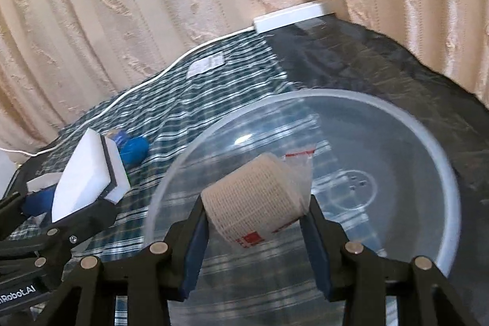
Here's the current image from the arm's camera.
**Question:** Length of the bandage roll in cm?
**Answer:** 4.9 cm

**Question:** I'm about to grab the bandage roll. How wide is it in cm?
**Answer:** 3.4 cm

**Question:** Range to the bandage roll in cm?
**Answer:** 10.0 cm

